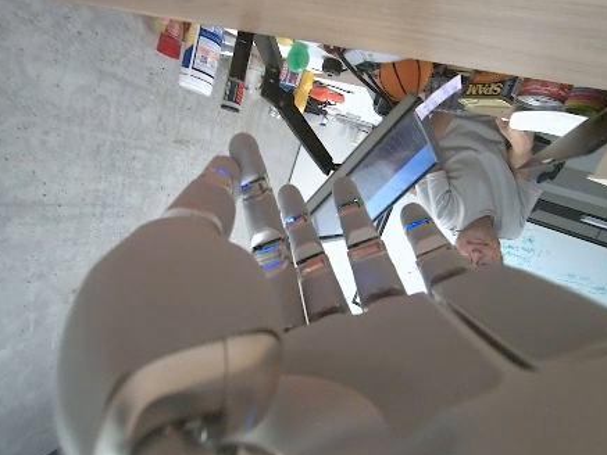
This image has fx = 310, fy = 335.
Question: From where this photo was taken, how far away is the surface at (550, 193)? Use a full sentence.
Answer: The camera is separated from the surface at (550, 193) by 1751 mm.

Question: Give the depth of the surface at (528, 24) relative to the camera. Use a full sentence.
Answer: The surface at (528, 24) lies at roughly 311 mm from the camera.

Question: What's the camera's distance to the surface at (200, 128)? Use a full sentence.
Answer: The estimated depth of the surface at (200, 128) from the camera is 1337 mm.

Question: I'd like the distance from the camera to the surface at (491, 52). Use a full sentence.
Answer: Along the camera's viewing axis, the surface at (491, 52) is 376 mm out.

Question: From the camera's point of view, is the surface at (228, 9) more than 200 mm away? Write 1 for yes and 0 for no.
Answer: 1

Question: What's the depth to the surface at (328, 143)? Use a full sentence.
Answer: From the viewpoint of this photo, the surface at (328, 143) is 2201 mm away.

Question: distance from the surface at (328, 143) to the surface at (227, 38)? Use a full sentence.
Answer: The surface at (328, 143) and the surface at (227, 38) sit about 1267 mm from each other.

